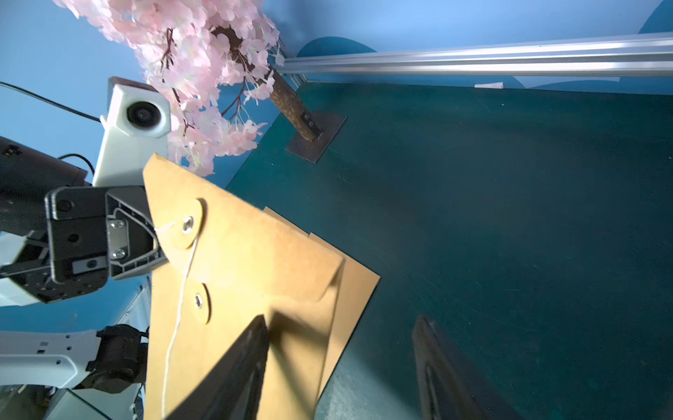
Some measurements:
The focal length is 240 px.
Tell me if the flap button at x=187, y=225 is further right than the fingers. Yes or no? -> No
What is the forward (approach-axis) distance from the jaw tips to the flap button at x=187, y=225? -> About 4.3 centimeters, forward only.
